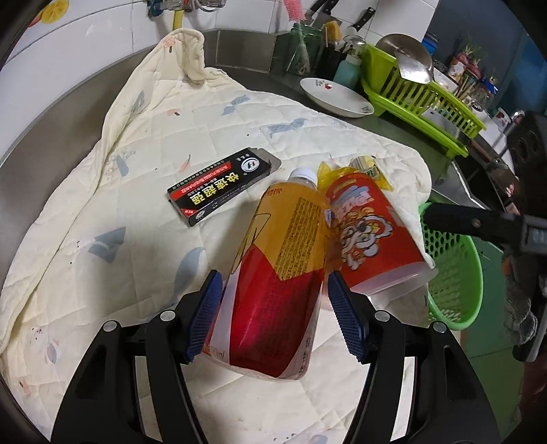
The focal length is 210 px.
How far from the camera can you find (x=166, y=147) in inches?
9.68

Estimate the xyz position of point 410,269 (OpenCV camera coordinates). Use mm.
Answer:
(90, 32, 116)

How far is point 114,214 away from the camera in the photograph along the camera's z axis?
0.181 m

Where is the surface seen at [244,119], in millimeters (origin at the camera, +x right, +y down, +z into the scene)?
(-49, -161, 306)

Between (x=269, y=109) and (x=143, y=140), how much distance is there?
21.7 centimetres

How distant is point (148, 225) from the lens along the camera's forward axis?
0.185m

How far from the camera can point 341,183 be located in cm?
18.4

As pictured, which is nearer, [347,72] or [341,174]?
[341,174]

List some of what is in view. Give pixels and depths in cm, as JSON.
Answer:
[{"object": "cream quilted cloth", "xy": [103, 205], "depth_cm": 18.2}, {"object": "red printed paper cup", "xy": [372, 235], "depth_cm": 14.1}, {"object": "steel counter", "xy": [266, 81], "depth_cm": 44.3}, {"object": "white cap", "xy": [304, 174], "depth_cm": 19.8}]

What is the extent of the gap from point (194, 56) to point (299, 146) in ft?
0.845

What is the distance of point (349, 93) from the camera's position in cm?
45.7

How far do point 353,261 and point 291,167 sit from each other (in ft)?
0.527

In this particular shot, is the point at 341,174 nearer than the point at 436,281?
Yes

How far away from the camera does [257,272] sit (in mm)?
119

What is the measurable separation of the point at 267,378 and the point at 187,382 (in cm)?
8.4

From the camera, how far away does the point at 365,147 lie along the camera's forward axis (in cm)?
33.2

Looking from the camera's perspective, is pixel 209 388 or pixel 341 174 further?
pixel 341 174

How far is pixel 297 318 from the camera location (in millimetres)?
108
